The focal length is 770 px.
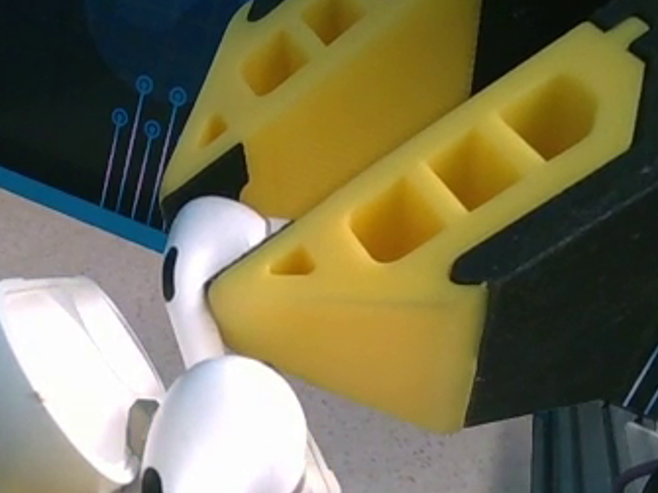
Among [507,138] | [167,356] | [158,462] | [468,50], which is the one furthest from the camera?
[167,356]

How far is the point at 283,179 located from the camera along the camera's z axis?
12.6 cm

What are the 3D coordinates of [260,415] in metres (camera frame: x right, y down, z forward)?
(-0.006, 0.015, 0.067)

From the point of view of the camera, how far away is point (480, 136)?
10.2 cm

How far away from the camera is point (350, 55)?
11.8cm

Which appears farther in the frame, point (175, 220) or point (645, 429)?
point (645, 429)

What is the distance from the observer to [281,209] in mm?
130

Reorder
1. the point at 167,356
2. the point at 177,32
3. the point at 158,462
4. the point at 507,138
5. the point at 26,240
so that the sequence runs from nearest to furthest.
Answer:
1. the point at 158,462
2. the point at 507,138
3. the point at 167,356
4. the point at 26,240
5. the point at 177,32

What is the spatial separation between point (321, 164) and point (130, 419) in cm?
6.7

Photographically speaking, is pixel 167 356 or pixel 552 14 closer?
pixel 552 14

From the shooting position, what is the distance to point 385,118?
0.129 m

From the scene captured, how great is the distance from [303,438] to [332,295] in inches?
1.18

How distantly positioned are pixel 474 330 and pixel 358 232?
0.066 feet

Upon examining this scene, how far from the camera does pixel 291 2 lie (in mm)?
129

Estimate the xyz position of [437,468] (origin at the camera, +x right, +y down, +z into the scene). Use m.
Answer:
(0.073, 0.153, 0.529)

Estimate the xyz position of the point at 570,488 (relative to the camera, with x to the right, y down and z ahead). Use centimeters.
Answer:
(17.2, 17.4, 56.2)

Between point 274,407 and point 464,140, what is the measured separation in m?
0.050

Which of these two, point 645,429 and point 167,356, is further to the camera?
point 645,429

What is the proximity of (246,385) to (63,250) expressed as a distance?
62.2 cm

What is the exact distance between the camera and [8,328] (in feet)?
0.193

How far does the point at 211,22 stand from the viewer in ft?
2.307

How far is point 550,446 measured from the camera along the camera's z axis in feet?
2.003

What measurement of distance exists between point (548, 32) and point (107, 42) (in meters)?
0.666
